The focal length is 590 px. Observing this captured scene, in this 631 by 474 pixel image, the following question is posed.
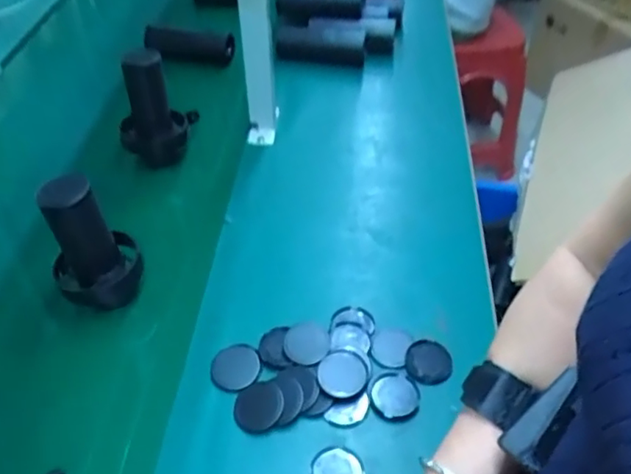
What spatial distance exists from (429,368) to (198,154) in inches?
21.48

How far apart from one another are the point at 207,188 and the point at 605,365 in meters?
0.875

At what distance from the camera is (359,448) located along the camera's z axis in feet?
1.893

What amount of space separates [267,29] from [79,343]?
0.917 meters

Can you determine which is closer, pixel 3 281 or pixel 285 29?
pixel 285 29

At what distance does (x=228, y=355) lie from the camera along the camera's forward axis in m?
0.647

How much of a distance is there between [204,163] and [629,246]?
834 mm

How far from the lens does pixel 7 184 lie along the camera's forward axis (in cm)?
114.0

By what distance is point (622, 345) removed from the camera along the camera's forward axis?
223mm

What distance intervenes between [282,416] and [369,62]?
0.829 metres

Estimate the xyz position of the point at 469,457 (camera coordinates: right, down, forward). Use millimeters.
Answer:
(102, 145, 390)

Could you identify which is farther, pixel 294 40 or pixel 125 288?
pixel 294 40

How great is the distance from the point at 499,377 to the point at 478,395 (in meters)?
0.019

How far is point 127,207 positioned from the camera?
1000 mm

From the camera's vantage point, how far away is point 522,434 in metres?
0.361

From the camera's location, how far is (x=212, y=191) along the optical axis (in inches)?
41.38

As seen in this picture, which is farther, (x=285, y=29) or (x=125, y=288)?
(x=285, y=29)

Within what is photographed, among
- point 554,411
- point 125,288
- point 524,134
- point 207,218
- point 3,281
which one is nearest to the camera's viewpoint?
point 554,411

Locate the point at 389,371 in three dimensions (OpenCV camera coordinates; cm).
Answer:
(7.9, 14.3, 63.2)

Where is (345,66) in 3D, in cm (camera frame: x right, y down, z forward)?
(6.3, -36.1, 125.5)

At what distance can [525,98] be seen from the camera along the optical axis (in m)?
2.101

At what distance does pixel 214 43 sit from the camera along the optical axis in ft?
4.389

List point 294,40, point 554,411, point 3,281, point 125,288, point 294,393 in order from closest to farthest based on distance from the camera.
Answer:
1. point 554,411
2. point 294,393
3. point 125,288
4. point 294,40
5. point 3,281
